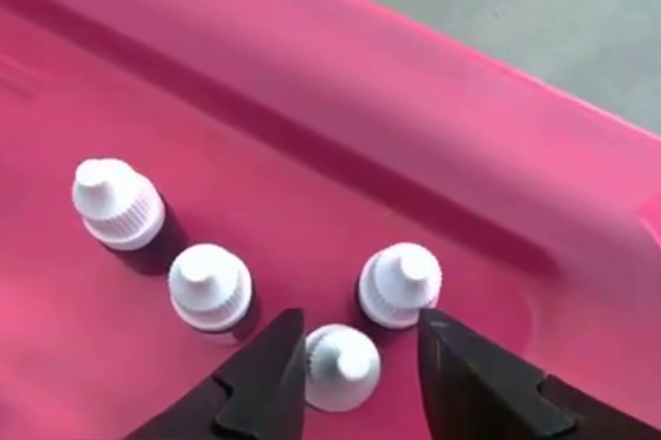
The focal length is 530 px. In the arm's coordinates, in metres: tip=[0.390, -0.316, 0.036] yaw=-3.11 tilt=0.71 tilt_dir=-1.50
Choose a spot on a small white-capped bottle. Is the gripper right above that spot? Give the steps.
Small white-capped bottle: pixel (341, 366)
Where the gripper would land: (367, 328)
Offset right in the image ≈ -0.005 m
Offset up in the image ≈ -0.008 m
Image right, in the arm's axes = (cos(yaw), sin(yaw)) = (cos(-3.11), sin(-3.11)) = (-1.000, -0.032)
Image up, in the arm's axes = (-sin(yaw), cos(yaw)) = (0.032, -1.000)
Move = offset right * image right + offset up * image up = -0.005 * (-1.000, -0.032) + (-0.008) * (0.032, -1.000) = (0.005, 0.008) m
New position = tip + move = (0.390, -0.316) + (0.005, 0.008) = (0.395, -0.308) m
Distance to move = sqrt(0.005^2 + 0.008^2) = 0.009 m
Lined up (within 0.02 m)? 0.009 < 0.02, so yes
